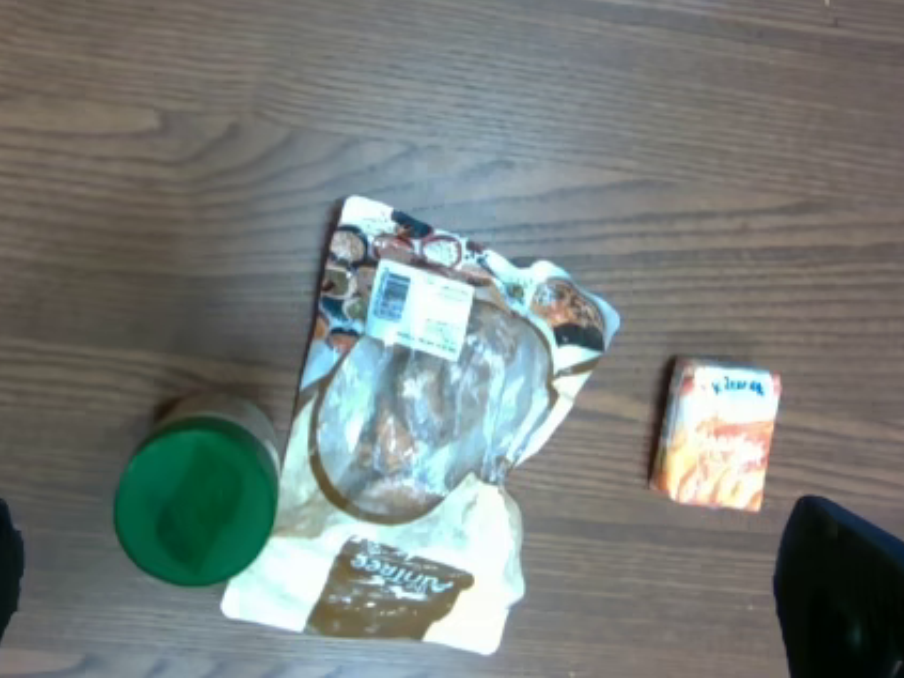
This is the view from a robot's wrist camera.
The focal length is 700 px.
teleop here, will the label seen at x=424, y=302 fit between the pads at 7 centimetres open? True or false? Answer: True
Let me know the depth of the label seen at x=424, y=302. No need to be exact. Say it as you would aloud. Answer: Thirty-four centimetres
